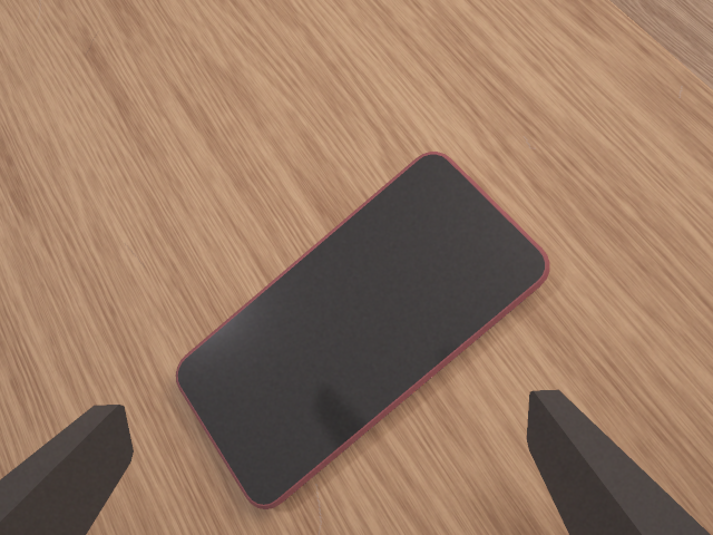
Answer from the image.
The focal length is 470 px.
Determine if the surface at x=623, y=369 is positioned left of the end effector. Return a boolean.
false
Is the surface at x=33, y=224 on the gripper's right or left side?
Left, that's it.
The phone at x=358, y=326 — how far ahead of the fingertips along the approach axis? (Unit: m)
Still 0.075 m.
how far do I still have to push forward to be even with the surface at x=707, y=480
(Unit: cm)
Roughly 3.7 cm ahead of the tips.
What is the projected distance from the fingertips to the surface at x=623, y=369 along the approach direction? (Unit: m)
0.058 m.
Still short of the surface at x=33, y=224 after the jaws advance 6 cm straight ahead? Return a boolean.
true
